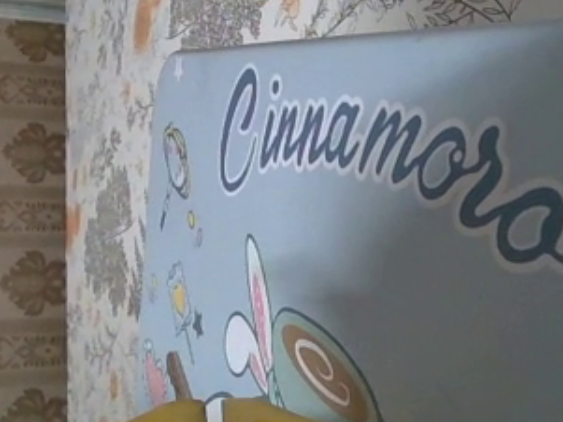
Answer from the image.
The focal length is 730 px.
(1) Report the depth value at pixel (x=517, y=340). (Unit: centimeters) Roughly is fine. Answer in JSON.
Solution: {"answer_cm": 8}
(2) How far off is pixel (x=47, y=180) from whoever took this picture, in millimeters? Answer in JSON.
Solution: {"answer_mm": 778}
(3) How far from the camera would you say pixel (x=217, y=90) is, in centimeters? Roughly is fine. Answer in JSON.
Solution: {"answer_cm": 14}
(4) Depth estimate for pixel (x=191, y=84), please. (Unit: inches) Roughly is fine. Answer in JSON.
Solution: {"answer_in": 6}
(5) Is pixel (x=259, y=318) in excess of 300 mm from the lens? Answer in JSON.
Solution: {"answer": false}
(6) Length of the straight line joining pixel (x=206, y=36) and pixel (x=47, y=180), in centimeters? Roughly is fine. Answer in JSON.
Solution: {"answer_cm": 48}
